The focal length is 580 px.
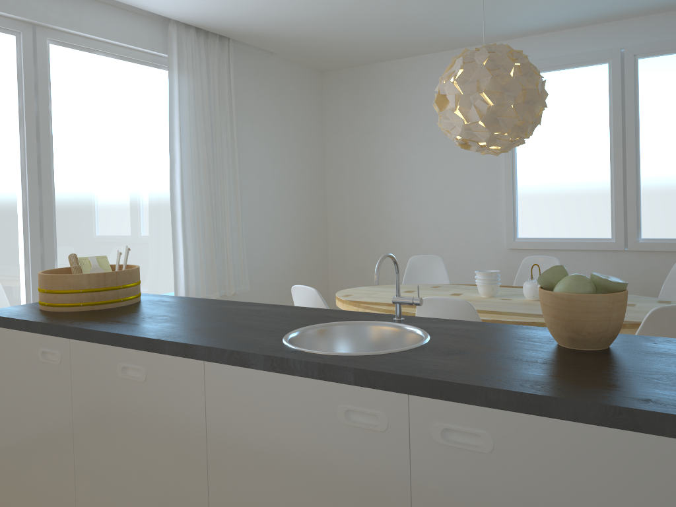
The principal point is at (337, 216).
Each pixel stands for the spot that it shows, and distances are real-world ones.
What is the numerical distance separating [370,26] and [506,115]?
1.82m

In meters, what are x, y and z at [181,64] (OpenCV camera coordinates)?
(-1.17, -1.14, 4.39)

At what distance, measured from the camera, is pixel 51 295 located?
2.17 meters

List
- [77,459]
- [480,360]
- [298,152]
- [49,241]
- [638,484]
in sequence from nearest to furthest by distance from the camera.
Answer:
[638,484], [480,360], [77,459], [49,241], [298,152]

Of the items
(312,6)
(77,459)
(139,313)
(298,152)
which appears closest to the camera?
(77,459)

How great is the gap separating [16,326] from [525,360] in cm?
171

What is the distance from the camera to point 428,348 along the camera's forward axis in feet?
4.80

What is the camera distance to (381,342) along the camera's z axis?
1.77m

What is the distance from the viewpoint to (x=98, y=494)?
182 centimetres

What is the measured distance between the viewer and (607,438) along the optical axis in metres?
1.03

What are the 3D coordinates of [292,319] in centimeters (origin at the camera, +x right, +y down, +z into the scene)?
(-15, 33, 188)

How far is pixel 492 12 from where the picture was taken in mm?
4297

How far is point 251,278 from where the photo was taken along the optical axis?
5093 mm

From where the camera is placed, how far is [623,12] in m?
4.38

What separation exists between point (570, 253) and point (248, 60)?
125 inches

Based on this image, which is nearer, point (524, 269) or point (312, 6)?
point (312, 6)

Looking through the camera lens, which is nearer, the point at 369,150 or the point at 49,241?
the point at 49,241

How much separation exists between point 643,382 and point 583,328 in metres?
0.24

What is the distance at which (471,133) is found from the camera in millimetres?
3257

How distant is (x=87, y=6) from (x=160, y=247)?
1716mm

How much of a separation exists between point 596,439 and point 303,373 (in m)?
0.64

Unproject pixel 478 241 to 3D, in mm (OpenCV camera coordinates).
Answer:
(1266, 227, 5247)

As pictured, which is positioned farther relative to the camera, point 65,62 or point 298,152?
point 298,152
